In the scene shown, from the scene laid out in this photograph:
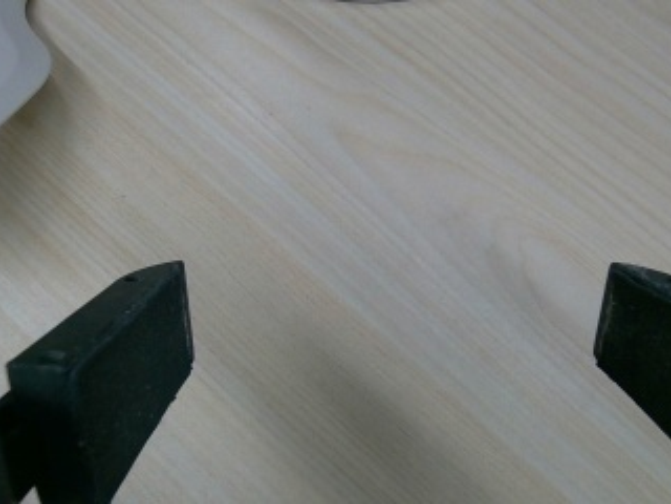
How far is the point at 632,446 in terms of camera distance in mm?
165

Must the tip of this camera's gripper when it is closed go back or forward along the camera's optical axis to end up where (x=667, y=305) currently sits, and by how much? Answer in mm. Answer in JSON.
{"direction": "back", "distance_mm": 36}

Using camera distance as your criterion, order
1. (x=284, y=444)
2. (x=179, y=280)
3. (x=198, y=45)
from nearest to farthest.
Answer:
(x=179, y=280), (x=284, y=444), (x=198, y=45)

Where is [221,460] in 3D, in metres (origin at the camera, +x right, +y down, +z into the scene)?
(-0.038, 0.069, 0.152)

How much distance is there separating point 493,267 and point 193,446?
0.420 ft

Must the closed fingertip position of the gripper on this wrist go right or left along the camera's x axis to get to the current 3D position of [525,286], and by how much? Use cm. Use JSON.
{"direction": "right", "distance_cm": 6.3}

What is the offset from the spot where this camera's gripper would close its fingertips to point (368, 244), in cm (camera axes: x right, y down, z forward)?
(0.0, -0.9, 6.7)

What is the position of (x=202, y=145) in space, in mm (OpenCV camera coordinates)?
(-53, -43, 185)

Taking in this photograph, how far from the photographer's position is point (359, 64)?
0.669 ft

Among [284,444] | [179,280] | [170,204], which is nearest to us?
[179,280]

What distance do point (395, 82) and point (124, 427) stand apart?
17.8 centimetres

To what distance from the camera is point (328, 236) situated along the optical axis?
17.9 centimetres

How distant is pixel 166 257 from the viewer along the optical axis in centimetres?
17.1

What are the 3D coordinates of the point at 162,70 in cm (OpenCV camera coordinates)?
(-7.3, -7.6, 19.4)

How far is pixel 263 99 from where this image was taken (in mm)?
194

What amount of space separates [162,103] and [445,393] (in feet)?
0.524

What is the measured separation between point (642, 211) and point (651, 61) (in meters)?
0.085

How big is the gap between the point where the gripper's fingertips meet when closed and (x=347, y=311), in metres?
0.061

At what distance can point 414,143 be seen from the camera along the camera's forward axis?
0.637 ft

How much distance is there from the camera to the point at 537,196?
0.631 ft

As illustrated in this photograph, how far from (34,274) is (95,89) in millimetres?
78

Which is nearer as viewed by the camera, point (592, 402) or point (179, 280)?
point (179, 280)

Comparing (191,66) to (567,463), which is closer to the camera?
(567,463)

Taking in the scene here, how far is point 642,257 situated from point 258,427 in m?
0.170

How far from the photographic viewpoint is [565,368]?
0.563 ft

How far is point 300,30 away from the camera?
0.676 feet

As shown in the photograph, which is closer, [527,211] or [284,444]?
[284,444]
